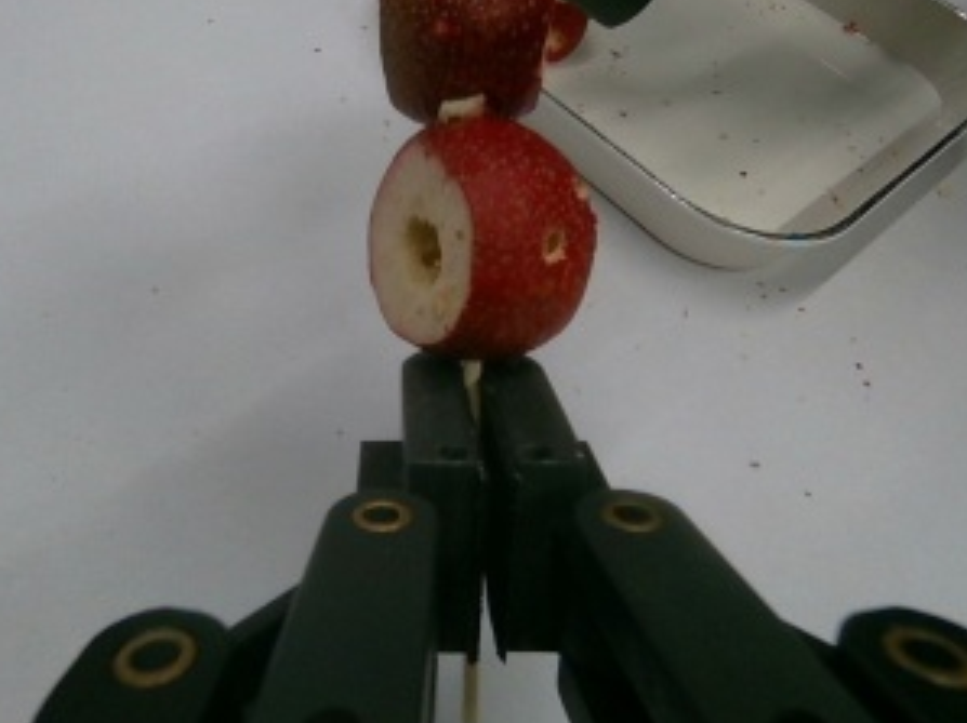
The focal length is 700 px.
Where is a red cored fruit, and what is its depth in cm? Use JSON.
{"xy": [481, 222], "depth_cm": 7.0}
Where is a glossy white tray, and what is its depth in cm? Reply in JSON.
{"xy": [764, 115], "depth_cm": 20.4}
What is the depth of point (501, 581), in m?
0.07
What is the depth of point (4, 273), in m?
0.15
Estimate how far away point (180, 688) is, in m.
0.05
